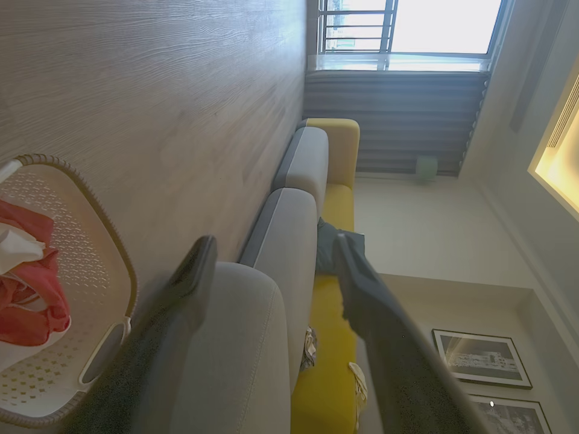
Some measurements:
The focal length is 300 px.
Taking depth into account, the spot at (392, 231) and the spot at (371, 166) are one hundred fourteen centimetres apart.
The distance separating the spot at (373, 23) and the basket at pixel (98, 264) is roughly three hundred forty-two centimetres.
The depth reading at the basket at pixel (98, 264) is forty-six centimetres.
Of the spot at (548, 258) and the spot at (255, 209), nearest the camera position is the spot at (255, 209).
